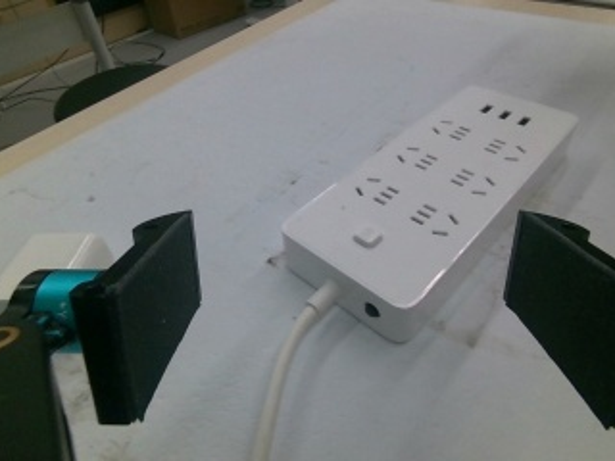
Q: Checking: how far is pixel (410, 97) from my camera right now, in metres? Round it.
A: about 0.38 metres
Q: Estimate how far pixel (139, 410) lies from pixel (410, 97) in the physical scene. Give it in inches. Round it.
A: about 14 inches
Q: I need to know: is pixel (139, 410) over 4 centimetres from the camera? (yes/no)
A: yes
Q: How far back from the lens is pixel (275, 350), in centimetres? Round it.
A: about 21 centimetres
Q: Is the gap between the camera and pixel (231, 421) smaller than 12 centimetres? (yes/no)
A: no
